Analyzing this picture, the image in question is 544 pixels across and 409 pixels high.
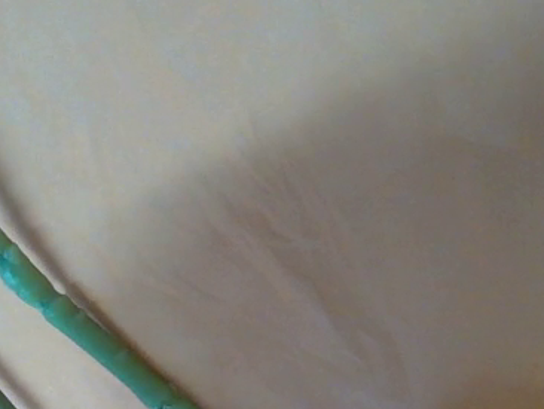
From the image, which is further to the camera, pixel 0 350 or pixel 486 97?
pixel 0 350

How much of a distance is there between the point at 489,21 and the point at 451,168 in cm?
1.7

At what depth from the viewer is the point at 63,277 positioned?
3.97 inches

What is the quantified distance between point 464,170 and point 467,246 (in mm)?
10

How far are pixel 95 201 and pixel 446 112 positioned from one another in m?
0.053

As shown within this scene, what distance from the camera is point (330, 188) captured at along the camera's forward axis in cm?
7.7

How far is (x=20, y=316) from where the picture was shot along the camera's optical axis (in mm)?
108

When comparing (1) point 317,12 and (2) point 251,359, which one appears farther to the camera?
(2) point 251,359

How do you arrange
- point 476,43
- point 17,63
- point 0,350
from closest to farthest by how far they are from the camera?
point 476,43
point 17,63
point 0,350

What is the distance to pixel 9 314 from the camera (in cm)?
10.9

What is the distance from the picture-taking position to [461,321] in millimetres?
78

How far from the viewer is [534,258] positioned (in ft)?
0.234

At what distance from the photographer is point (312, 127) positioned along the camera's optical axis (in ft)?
0.243

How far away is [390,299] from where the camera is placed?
81mm

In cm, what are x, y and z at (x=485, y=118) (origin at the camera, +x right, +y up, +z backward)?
(2.4, 1.0, -6.7)

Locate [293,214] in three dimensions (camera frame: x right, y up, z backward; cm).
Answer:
(0.3, -0.2, -8.0)

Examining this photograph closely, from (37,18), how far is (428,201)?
0.187ft

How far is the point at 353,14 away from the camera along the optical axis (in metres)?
0.067

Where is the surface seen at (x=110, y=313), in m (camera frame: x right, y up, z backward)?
(-0.028, -0.019, -0.101)

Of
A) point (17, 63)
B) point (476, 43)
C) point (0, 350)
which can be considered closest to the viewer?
point (476, 43)

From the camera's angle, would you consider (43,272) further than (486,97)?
Yes

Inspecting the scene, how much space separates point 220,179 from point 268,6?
24 mm
